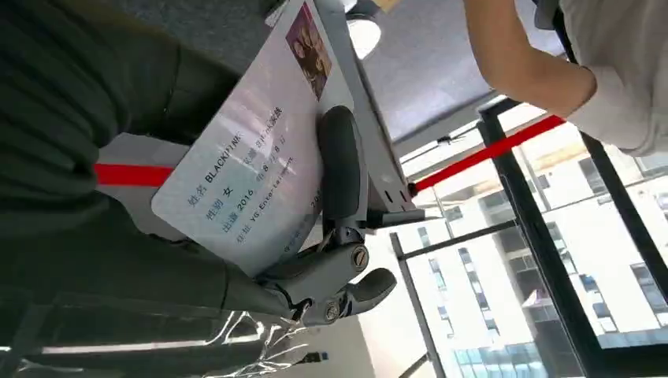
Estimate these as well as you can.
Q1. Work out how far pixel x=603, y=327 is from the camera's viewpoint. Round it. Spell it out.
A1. two hundred sixty centimetres

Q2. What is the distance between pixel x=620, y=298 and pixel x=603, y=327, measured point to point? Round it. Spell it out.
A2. twenty-six centimetres

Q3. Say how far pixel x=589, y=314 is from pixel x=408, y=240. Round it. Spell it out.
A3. one hundred seventy-three centimetres

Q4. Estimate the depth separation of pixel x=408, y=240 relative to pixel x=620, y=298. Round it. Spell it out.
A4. one hundred thirty-one centimetres

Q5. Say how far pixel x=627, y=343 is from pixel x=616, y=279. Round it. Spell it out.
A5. forty-seven centimetres

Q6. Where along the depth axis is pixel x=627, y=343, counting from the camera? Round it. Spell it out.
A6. two hundred fifty centimetres

